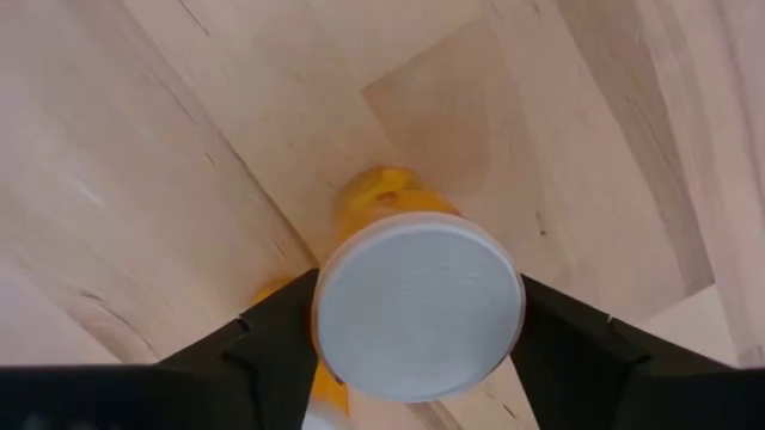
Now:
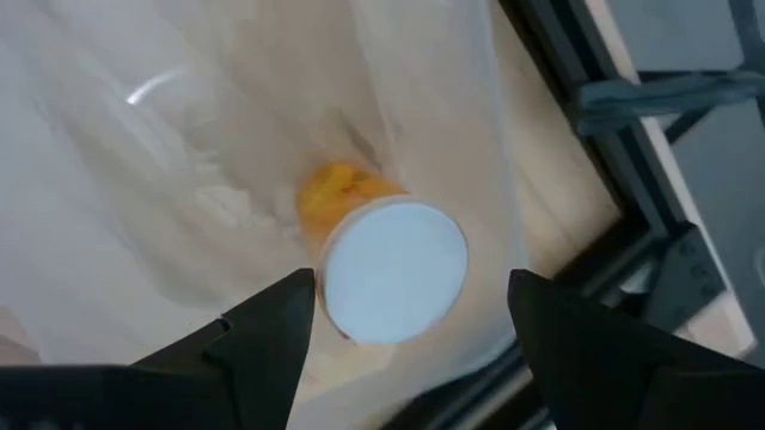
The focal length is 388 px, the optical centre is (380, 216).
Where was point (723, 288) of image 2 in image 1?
out of view
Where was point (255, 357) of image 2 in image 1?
on the gripper
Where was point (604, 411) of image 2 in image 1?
on the gripper
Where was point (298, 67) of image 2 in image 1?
out of view
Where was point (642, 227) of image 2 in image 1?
out of view
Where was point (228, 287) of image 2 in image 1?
out of view
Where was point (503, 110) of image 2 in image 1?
out of view
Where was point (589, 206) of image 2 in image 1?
out of view
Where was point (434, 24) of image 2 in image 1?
out of view
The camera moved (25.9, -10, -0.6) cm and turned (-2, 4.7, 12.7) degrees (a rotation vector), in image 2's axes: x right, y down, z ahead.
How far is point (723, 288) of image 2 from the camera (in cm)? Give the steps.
Same point in image 1: out of view, so can't triangulate
Estimated depth ~ 21.8 cm
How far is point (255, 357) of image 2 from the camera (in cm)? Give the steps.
Same point in image 1: it moves with the camera, so can't triangulate
Estimated depth ~ 6.6 cm
